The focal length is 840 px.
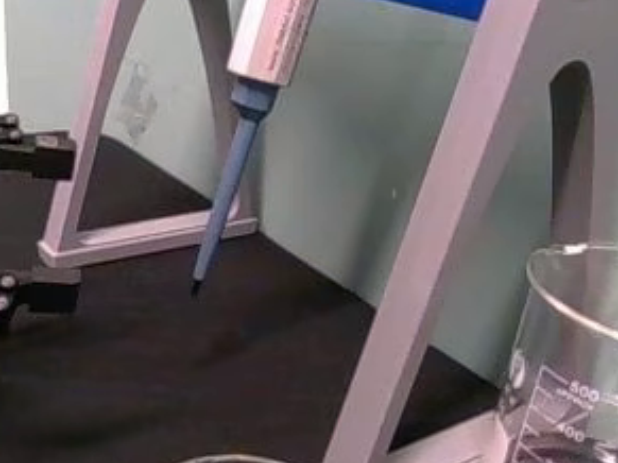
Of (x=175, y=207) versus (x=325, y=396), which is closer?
(x=325, y=396)

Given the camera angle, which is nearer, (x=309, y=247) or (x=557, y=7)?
(x=557, y=7)

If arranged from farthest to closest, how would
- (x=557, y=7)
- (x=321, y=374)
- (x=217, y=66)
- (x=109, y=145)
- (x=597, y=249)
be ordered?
(x=109, y=145), (x=217, y=66), (x=321, y=374), (x=597, y=249), (x=557, y=7)

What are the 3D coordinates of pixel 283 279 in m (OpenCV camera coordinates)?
(-0.018, 0.033, 0.566)

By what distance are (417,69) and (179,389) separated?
0.741 ft

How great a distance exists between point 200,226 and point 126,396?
0.210 m

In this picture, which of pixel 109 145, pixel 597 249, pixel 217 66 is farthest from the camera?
pixel 109 145

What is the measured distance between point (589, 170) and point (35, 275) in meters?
0.224

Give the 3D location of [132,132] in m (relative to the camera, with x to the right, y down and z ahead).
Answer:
(-0.167, -0.093, 0.782)

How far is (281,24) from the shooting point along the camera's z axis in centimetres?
36.4

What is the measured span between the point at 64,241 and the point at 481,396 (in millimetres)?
272

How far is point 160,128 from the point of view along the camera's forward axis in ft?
2.433

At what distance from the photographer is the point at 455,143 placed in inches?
12.30

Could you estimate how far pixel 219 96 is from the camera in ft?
1.897

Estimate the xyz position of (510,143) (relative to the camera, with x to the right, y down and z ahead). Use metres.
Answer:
(0.071, -0.031, 0.311)

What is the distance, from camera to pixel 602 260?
1.203 feet

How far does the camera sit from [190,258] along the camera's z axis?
0.577 m

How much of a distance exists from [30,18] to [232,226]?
0.479 meters

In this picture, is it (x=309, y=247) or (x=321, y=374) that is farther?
(x=309, y=247)

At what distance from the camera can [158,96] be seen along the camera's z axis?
73.7 cm

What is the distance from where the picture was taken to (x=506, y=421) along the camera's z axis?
33.9 cm

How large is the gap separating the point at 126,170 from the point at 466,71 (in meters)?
0.469

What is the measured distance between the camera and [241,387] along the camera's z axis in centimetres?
43.8
